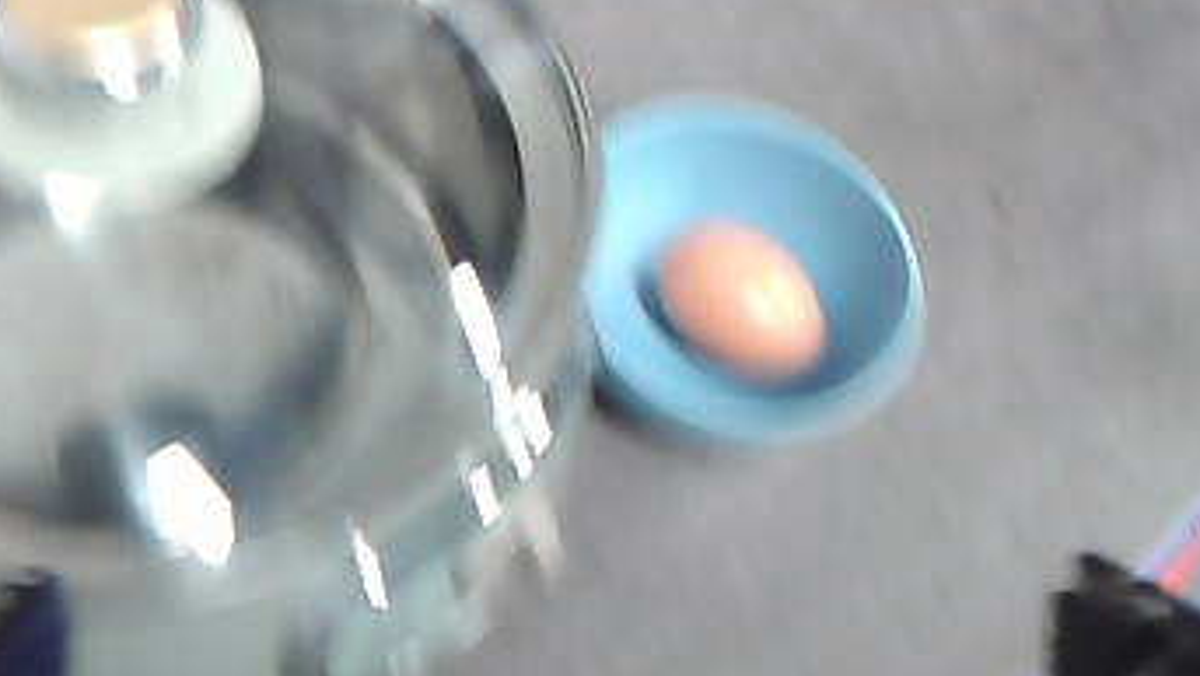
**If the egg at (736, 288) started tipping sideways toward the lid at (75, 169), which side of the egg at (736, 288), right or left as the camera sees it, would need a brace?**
Left

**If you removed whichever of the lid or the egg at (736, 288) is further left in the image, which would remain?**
The egg

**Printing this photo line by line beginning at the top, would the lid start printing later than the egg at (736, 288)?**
No

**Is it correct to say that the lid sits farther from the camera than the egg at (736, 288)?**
No

